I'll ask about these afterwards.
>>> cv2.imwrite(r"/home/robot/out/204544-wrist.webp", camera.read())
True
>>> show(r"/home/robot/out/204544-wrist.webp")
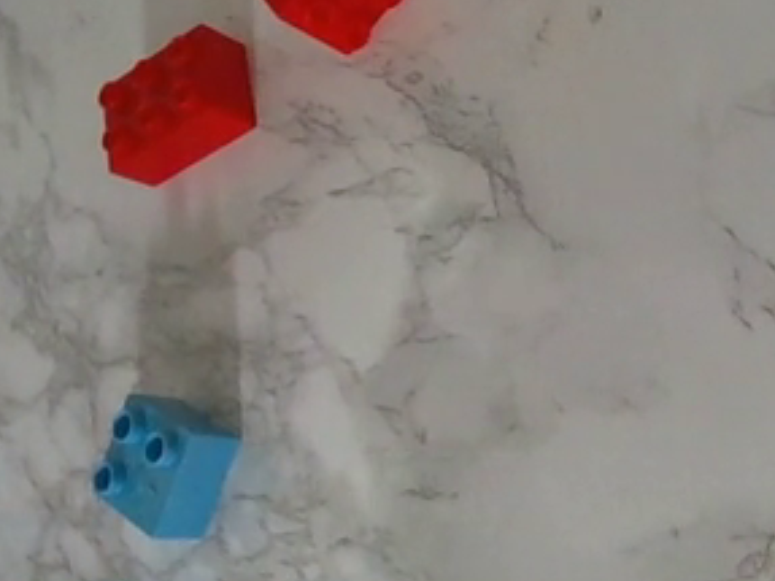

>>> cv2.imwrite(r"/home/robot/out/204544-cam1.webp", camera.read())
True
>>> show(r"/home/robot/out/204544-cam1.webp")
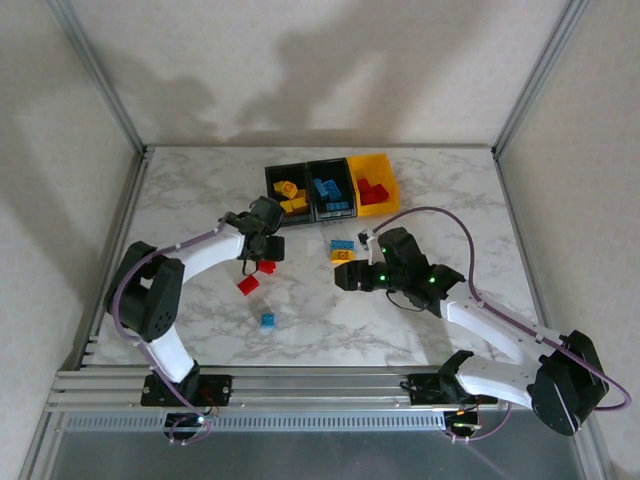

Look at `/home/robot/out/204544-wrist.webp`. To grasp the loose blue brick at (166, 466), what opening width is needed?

Best guess: 3.5 centimetres.

